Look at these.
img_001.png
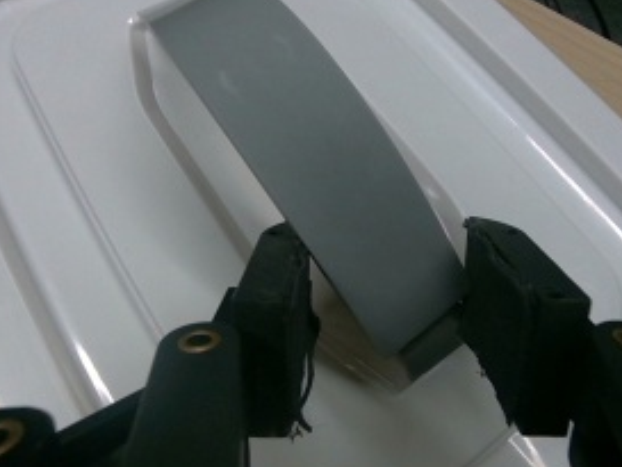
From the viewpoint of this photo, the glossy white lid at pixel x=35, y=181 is 28.1 centimetres away.
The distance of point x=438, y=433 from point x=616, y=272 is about 13.0 centimetres.
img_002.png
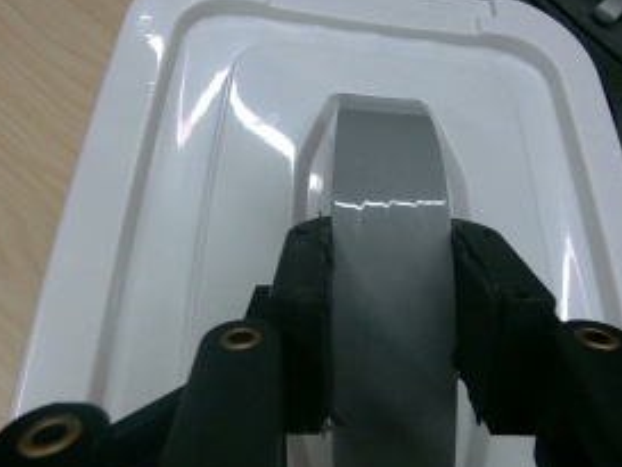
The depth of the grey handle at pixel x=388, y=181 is 11.0 centimetres.
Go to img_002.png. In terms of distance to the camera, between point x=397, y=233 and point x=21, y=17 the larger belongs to point x=21, y=17.
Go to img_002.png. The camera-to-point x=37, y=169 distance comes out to 31.6 centimetres.
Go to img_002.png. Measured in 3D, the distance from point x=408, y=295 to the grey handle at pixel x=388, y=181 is 2.8 centimetres.
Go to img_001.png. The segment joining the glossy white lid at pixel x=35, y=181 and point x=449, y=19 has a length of 27.6 centimetres.
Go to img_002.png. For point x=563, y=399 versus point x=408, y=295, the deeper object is point x=408, y=295.
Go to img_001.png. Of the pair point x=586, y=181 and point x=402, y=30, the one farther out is point x=402, y=30.
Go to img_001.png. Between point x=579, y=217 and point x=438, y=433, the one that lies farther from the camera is point x=579, y=217.
